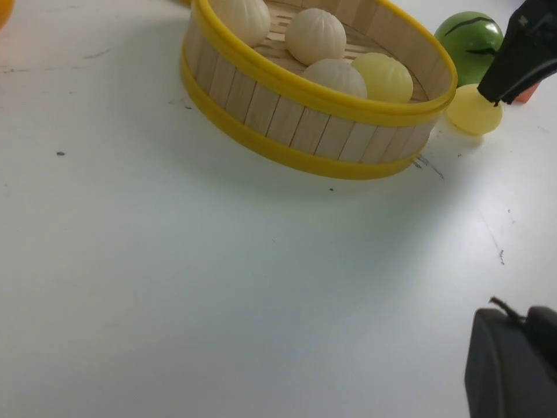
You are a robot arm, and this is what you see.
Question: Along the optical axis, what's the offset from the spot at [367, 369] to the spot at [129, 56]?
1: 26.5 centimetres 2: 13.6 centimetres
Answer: 2

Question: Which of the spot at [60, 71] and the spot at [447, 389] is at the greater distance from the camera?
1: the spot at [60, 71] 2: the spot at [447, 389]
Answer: 1

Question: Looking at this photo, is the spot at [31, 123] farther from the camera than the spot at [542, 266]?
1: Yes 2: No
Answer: 2

